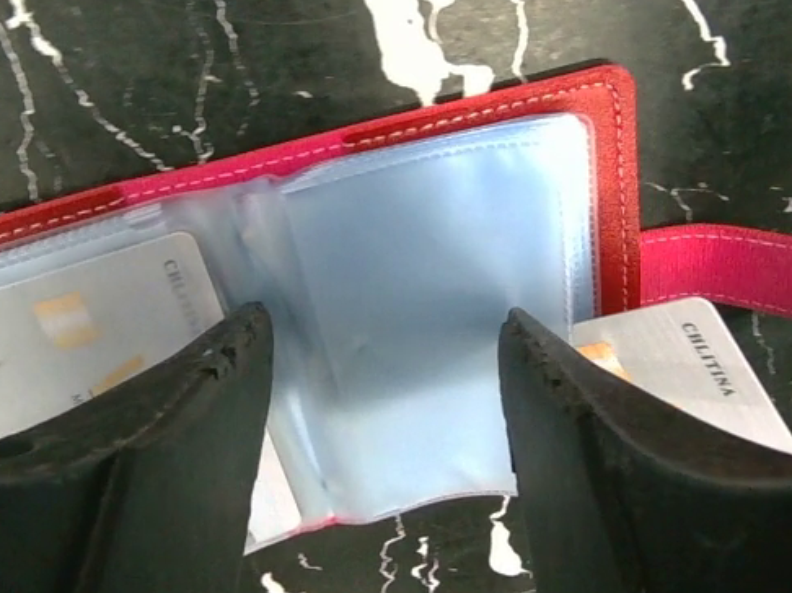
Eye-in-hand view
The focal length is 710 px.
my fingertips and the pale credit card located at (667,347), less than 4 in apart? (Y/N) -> Y
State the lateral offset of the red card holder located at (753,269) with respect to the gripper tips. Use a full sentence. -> The sideways correction needed to align the end effector with the red card holder is 3.4 in right.
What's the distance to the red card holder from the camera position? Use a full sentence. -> The red card holder sits 6.3 in from the camera.
